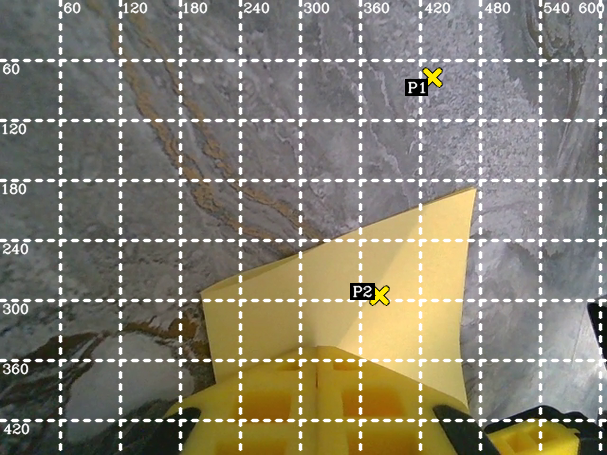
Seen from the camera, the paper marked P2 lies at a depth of 106 millimeters.
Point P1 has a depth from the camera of 99 millimeters.
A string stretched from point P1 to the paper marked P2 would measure 61 millimeters.
